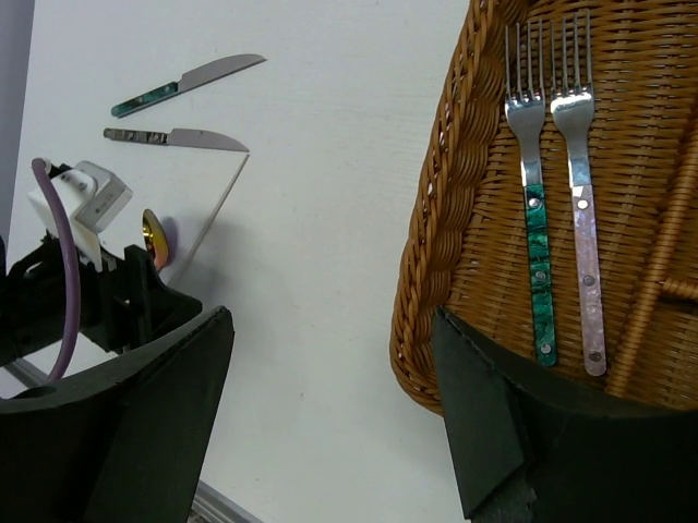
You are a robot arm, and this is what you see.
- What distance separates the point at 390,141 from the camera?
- 33.8 centimetres
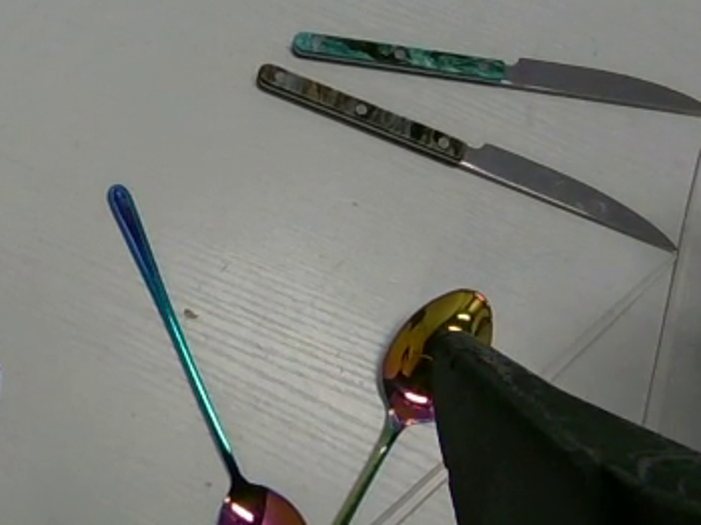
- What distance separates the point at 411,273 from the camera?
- 40.1 centimetres
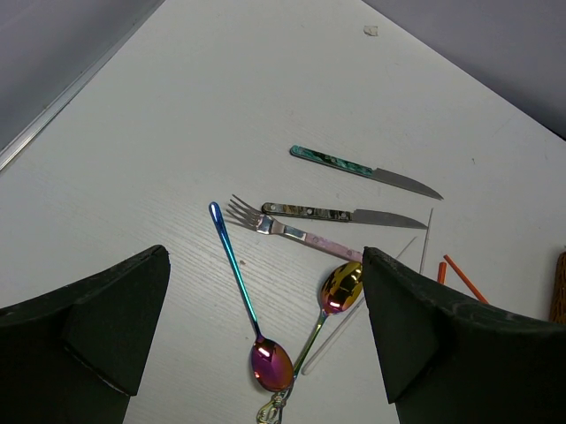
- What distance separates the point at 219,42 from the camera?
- 46.0 centimetres
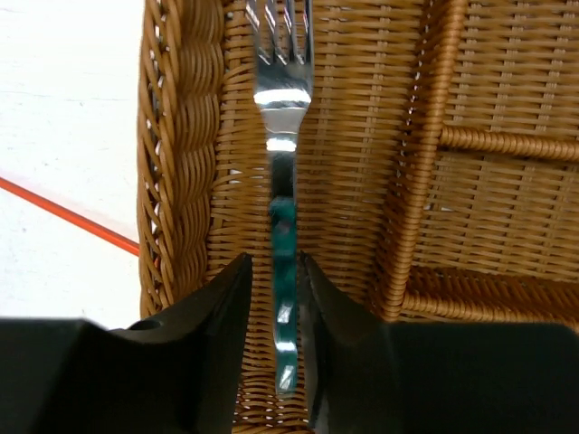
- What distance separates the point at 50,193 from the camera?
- 23.3 centimetres
